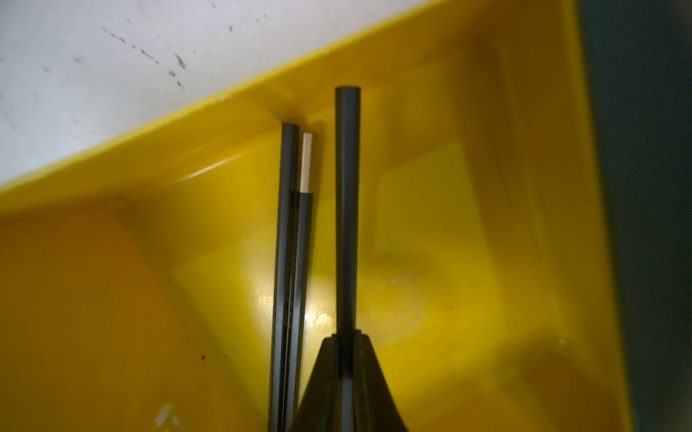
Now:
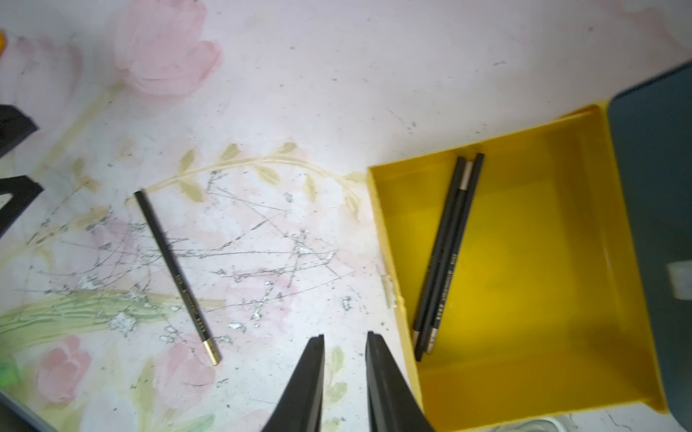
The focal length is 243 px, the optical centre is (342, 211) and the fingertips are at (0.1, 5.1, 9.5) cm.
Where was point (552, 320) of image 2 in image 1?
[475, 355]
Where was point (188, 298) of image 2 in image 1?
out of view
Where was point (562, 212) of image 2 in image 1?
[479, 194]
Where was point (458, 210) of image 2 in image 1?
[303, 234]
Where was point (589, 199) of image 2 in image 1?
[516, 165]
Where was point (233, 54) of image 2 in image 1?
out of view
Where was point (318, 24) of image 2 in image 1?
out of view
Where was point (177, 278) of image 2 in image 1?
out of view
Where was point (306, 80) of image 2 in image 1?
out of view
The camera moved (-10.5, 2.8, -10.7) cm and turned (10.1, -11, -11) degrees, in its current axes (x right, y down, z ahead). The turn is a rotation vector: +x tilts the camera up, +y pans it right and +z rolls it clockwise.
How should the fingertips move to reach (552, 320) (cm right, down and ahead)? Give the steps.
In image 1: (475, 355)
Lens distortion: small
Without the rotation = (475, 355) rotated by (-10.1, 11, 11) degrees = (526, 485)
Shift in y = 485 − 320 = 165 px
Pixels from centre = 485 − 211 = 274 px
Depth = (focal length × move down − pixels from centre × move ahead) ÷ shift = (243 × 2.8 − 274 × (-10.7)) ÷ 165 = (680.4 − (-2931.8)) ÷ 165 = 3612.2 ÷ 165 = 21.9 cm
Right of the camera ≈ 19.0 cm
Down from the camera ≈ 9.3 cm
Offset = (right, down, depth) − fingertips = (19.0, 9.3, 21.9) − (0.1, 5.1, 9.5) = (18.9, 4.2, 12.4) cm
Is that point where the fingertips would close? no
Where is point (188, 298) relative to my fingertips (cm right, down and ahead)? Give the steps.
In image 1: out of view, so can't triangulate
Depth ≈ 23.6 cm
Right of the camera ≈ -15.0 cm
Down from the camera ≈ 8.0 cm
Offset = (right, down, depth) − fingertips = (-15.0, 8.0, 23.6) − (0.1, 5.1, 9.5) = (-15.1, 2.9, 14.1) cm
Is that point where the fingertips would close? no
